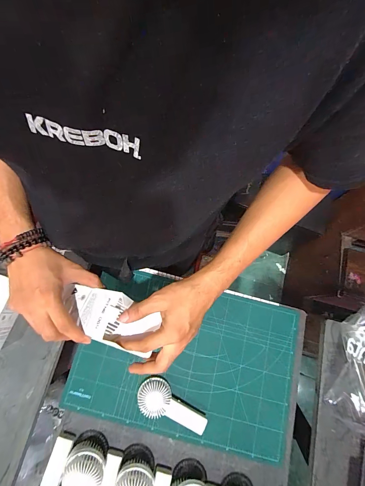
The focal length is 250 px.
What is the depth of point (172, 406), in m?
0.468
